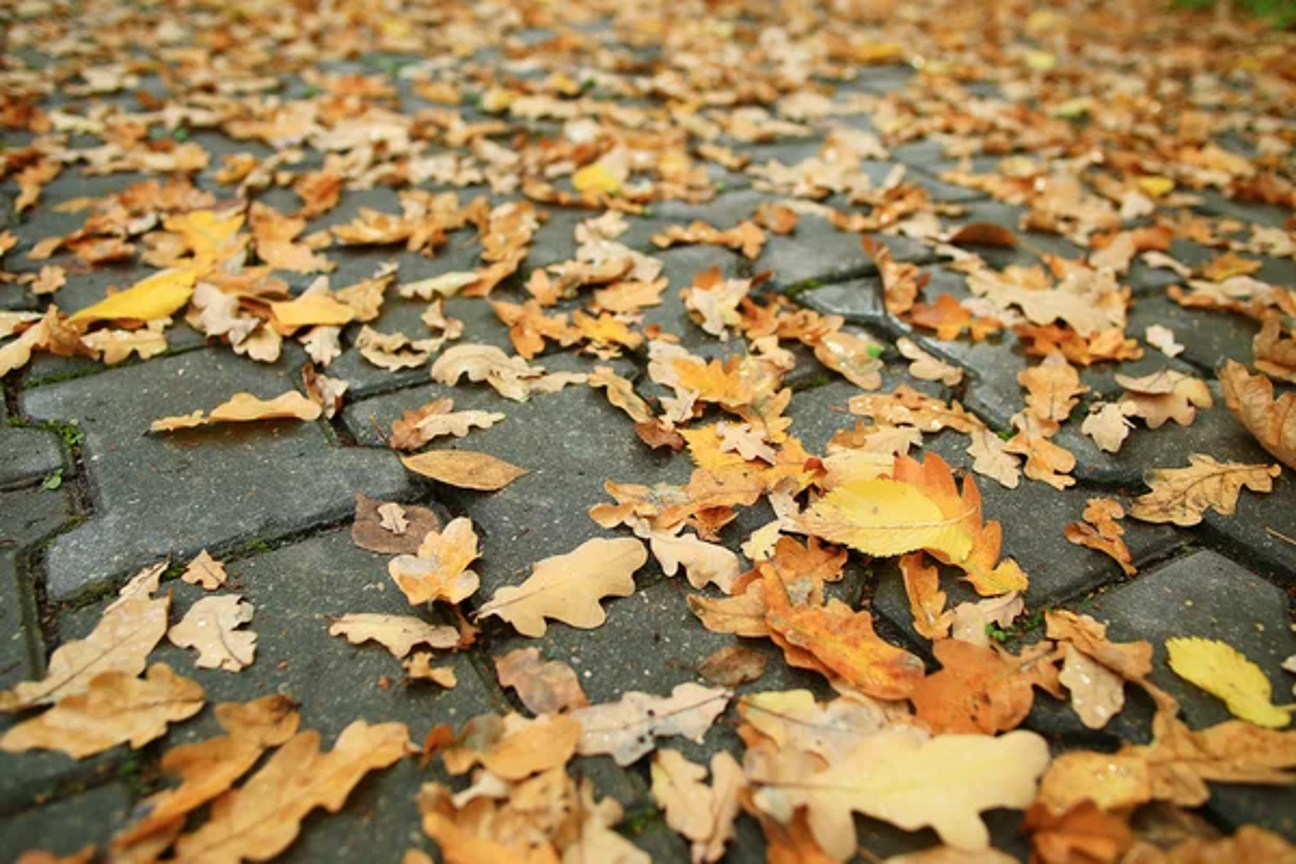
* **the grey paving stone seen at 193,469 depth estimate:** 52.4 cm
